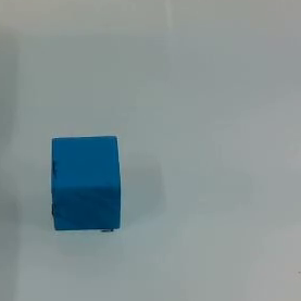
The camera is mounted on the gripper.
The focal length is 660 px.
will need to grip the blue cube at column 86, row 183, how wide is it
about 4.8 cm
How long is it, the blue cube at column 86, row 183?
about 6.7 cm
